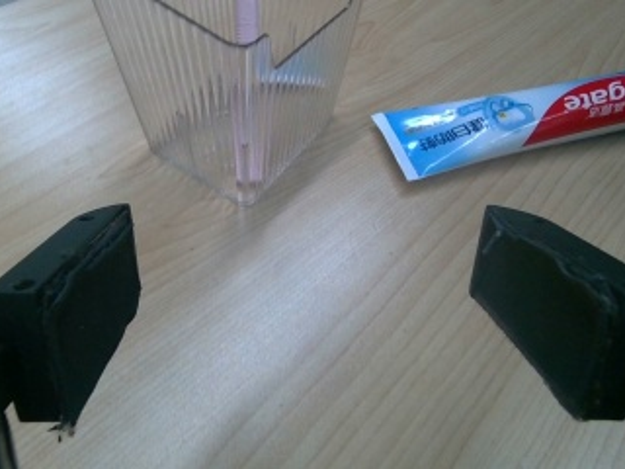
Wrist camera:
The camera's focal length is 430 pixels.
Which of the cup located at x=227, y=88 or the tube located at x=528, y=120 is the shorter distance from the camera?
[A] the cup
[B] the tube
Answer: [A] the cup
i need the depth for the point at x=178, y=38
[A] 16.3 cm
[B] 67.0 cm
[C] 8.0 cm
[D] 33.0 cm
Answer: [A] 16.3 cm
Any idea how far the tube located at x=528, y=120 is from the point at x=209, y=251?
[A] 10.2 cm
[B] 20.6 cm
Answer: [B] 20.6 cm
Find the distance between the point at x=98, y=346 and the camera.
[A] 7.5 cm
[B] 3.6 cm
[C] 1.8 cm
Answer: [A] 7.5 cm
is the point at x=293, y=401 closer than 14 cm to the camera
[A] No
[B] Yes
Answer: [A] No
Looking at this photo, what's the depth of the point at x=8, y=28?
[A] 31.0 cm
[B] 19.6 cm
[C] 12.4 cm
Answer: [A] 31.0 cm
